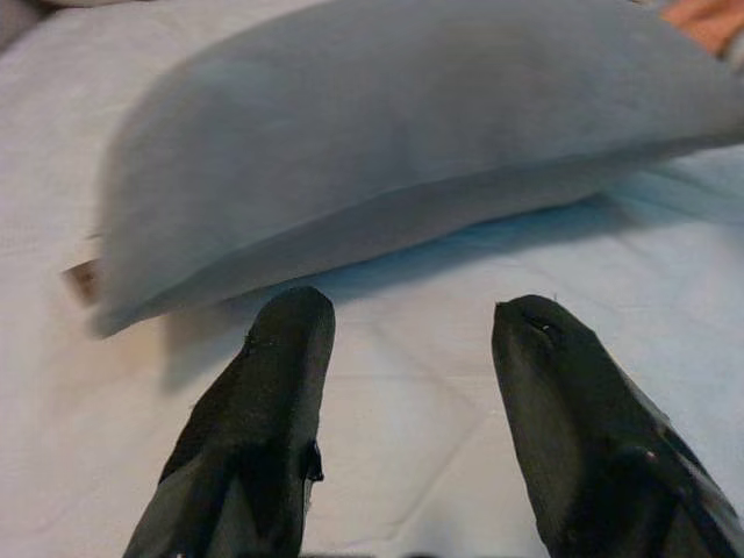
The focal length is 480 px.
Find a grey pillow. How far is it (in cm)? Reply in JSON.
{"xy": [395, 152], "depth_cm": 26.4}
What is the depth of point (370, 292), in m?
0.345
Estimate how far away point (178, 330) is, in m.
0.341
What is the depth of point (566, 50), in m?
0.276
